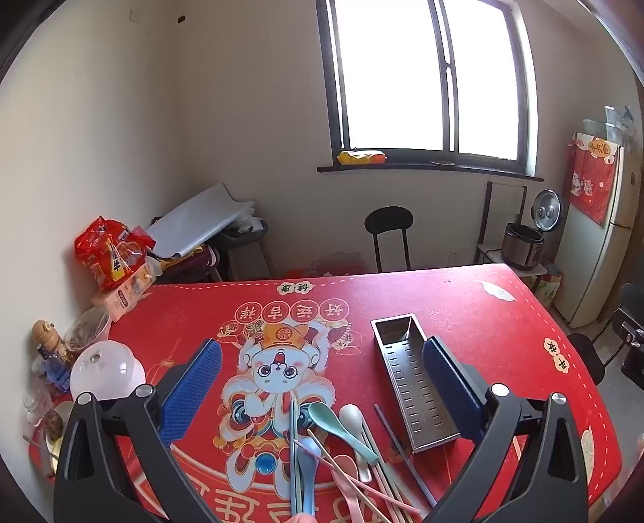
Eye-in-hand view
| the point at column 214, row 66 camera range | 91 cm |
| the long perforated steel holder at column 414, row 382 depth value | 40 cm |
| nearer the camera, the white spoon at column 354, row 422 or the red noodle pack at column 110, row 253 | the white spoon |
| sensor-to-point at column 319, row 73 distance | 98 cm |
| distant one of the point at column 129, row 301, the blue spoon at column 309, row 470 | the point at column 129, row 301 |
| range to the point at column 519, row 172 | 119 cm |
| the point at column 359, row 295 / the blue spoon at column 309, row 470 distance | 45 cm |
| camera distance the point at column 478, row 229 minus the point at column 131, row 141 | 62 cm |
